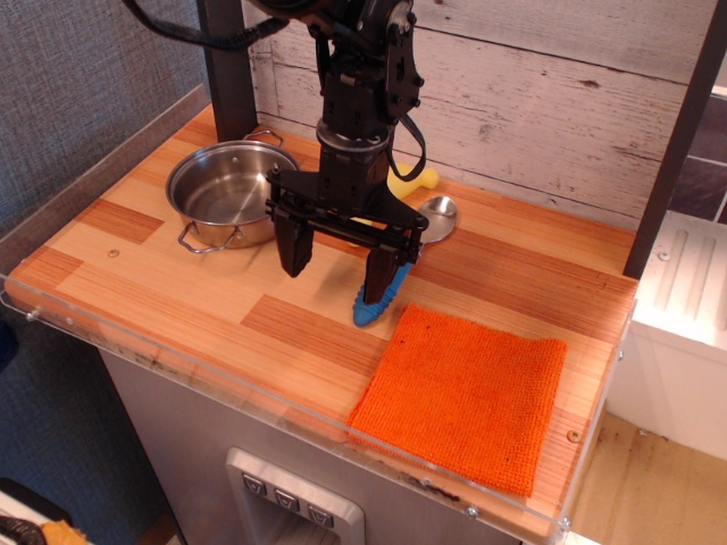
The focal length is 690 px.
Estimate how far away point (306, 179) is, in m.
0.414
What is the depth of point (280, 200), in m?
0.426
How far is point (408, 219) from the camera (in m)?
0.394
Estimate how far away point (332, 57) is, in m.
0.366
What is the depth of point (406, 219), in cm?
39.4
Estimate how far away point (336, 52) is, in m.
0.366
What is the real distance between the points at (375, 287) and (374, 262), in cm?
1.9
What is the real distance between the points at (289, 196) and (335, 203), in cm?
3.7
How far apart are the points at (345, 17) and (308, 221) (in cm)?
14.7
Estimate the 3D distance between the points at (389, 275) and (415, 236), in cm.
2.8
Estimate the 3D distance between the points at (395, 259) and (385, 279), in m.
0.016
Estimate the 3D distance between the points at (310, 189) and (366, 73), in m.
0.083
